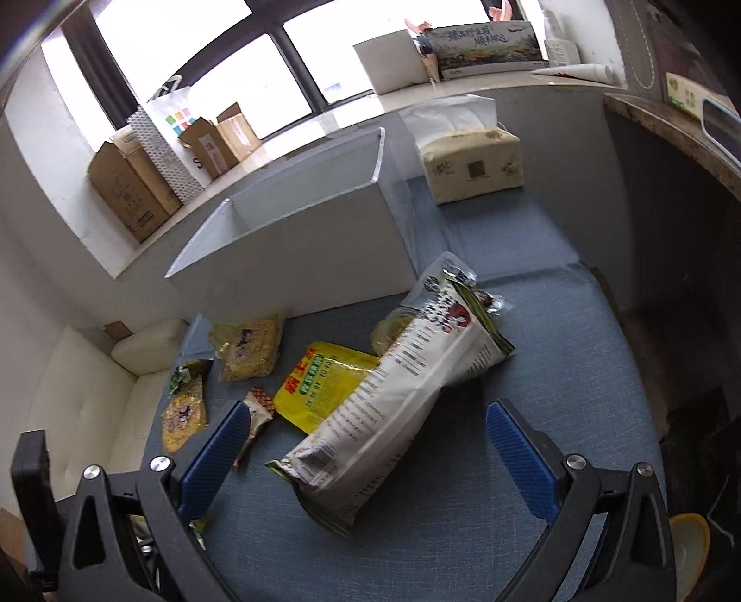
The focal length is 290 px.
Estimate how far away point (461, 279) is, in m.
0.254
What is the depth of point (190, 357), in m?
0.380
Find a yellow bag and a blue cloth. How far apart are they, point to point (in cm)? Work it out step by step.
Yellow bag: at (328, 373), depth ≈ 23.4 cm
Blue cloth: at (448, 527), depth ≈ 14.1 cm
Offset in the image plane ≈ 12.2 cm
Depth offset = 23.4 - 14.1 = 9.3 cm
Straight-line distance = √(offset in the image plane² + depth offset²) = √(12.2² + 9.3²) = 15.3 cm
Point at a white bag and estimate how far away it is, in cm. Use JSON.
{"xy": [158, 122], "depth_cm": 53.3}
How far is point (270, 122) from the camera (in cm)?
83.4
